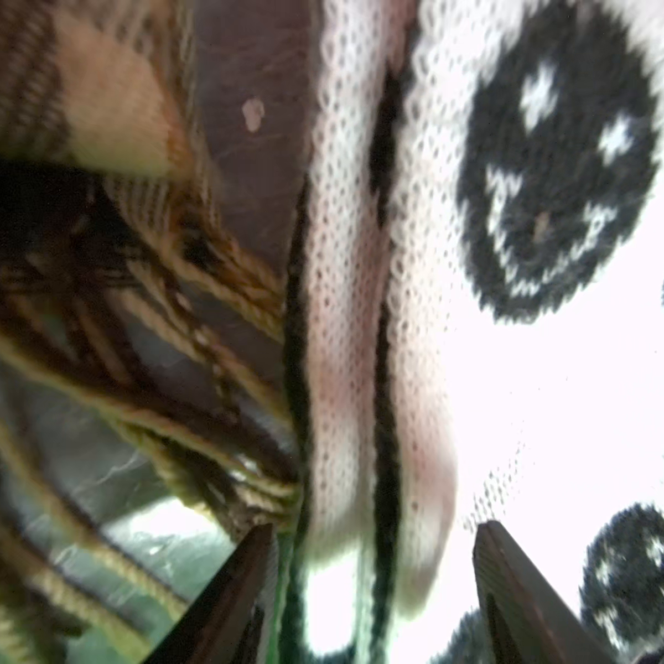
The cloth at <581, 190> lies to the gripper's right.
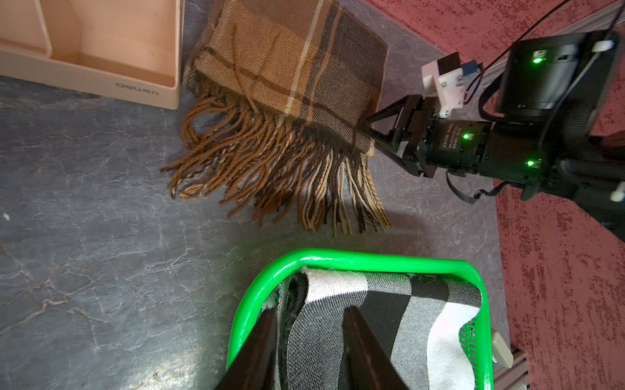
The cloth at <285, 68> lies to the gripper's left.
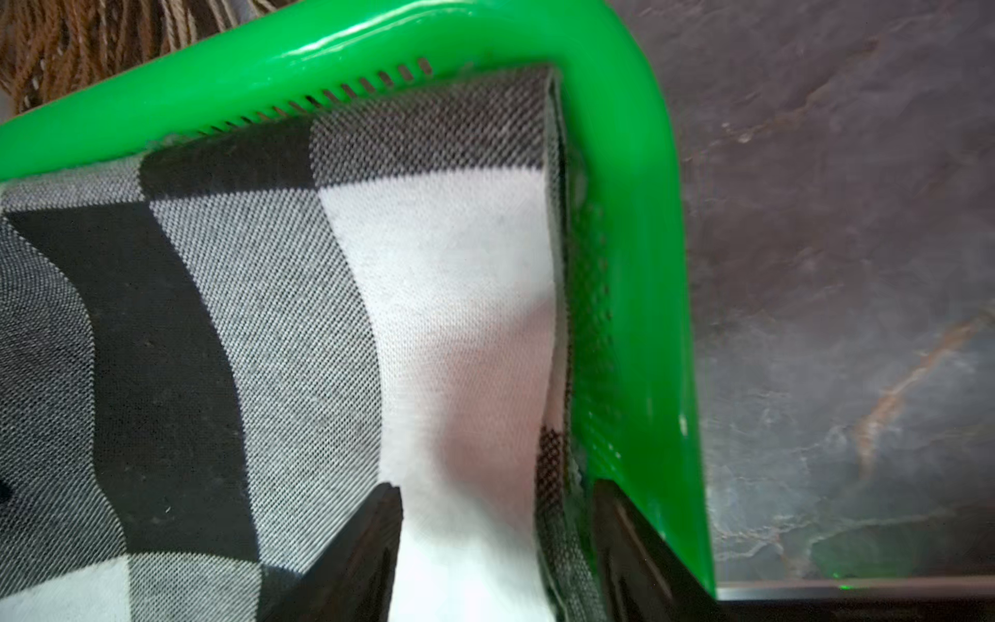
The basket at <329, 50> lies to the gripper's left.
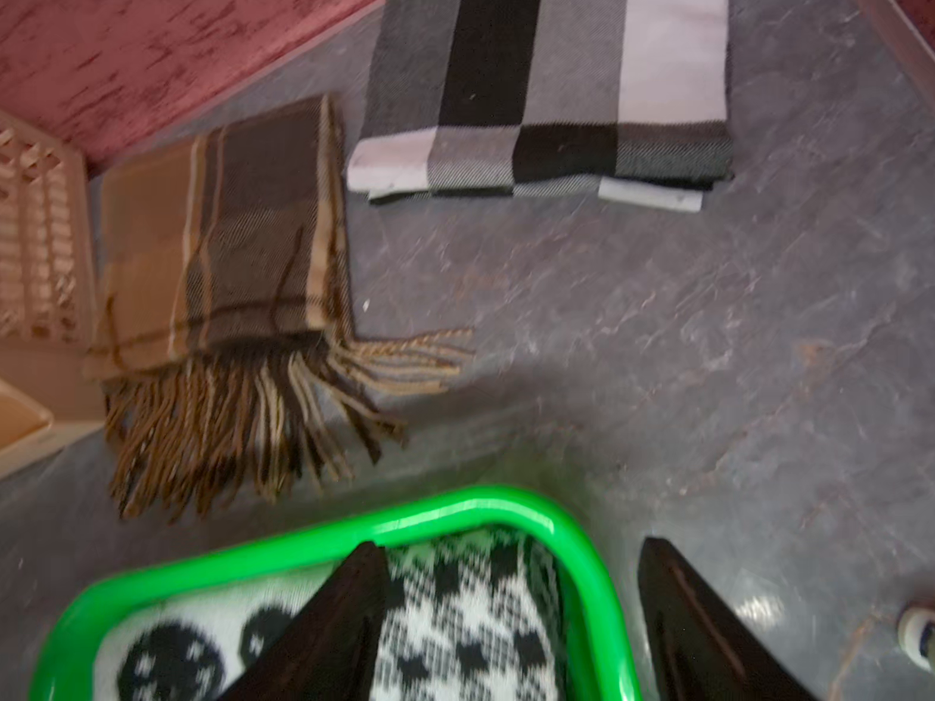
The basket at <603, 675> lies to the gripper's right.
